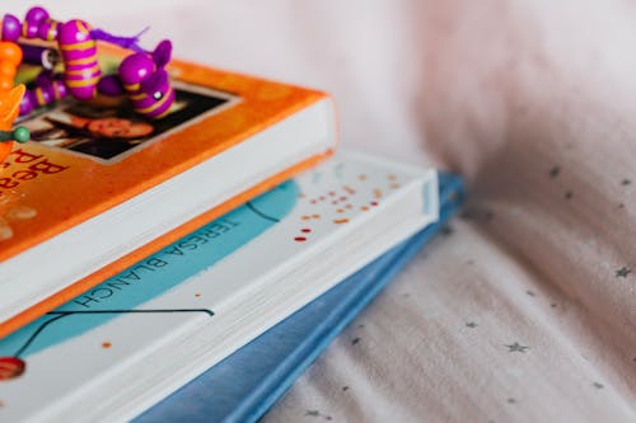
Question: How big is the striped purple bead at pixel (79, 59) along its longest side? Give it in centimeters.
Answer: 2.4 centimeters.

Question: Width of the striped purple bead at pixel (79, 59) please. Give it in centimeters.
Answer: 1.0 centimeters.

